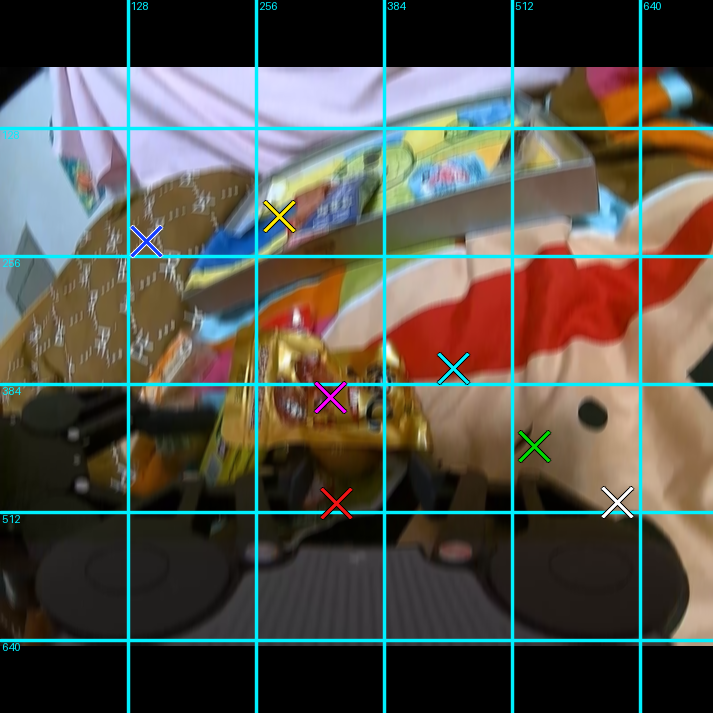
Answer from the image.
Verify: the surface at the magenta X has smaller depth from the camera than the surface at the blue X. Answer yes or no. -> Yes
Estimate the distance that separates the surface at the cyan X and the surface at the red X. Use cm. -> 9.3 cm
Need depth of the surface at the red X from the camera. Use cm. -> 16.5 cm
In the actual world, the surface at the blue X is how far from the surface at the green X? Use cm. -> 44.1 cm
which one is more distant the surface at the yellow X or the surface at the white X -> The surface at the yellow X
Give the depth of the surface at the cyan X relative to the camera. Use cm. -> 16.4 cm
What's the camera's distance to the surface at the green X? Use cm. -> 11.2 cm
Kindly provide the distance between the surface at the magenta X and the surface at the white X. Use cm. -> 11.5 cm
